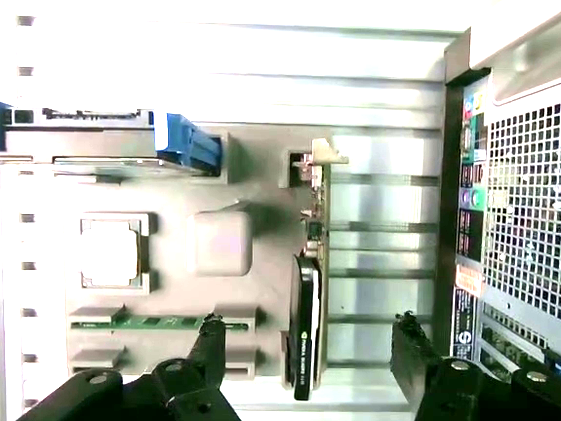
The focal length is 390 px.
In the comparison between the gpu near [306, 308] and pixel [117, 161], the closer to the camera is pixel [117, 161].
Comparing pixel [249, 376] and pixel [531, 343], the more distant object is pixel [249, 376].
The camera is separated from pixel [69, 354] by 323 mm.
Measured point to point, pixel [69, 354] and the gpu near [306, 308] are 217 mm apart.
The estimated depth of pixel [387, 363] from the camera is 328 mm.
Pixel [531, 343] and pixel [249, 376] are 195 mm apart.
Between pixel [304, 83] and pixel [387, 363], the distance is 247 mm.
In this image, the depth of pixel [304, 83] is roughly 314 mm.
